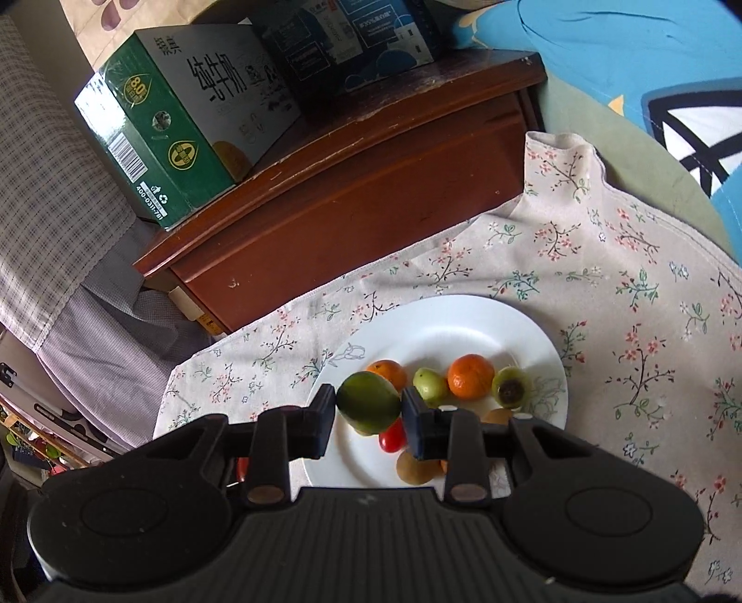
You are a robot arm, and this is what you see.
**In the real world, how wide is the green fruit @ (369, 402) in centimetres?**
about 2.7 cm

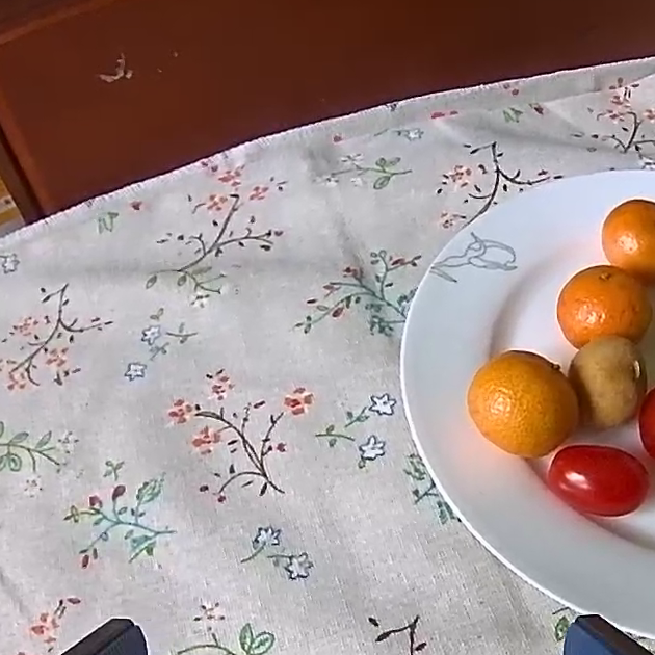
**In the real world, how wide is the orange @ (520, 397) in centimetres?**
about 3.4 cm

